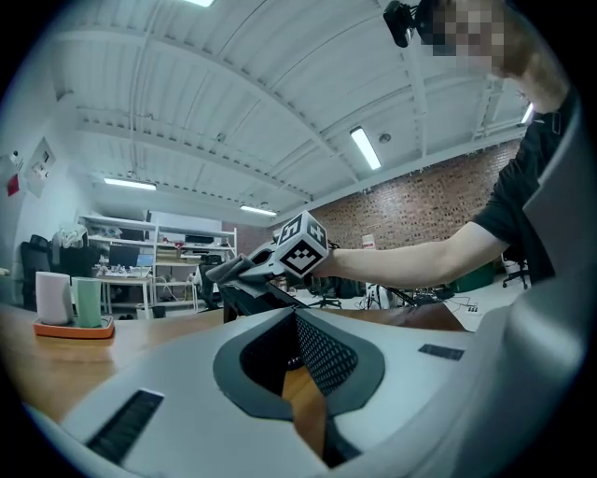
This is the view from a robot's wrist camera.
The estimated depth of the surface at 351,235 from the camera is 342 centimetres.
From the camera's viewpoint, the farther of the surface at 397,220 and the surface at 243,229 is the surface at 243,229.
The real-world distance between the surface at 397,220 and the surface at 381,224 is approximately 40 centimetres.
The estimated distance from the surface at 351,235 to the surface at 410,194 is 174 centimetres.
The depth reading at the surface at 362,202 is 330 centimetres.
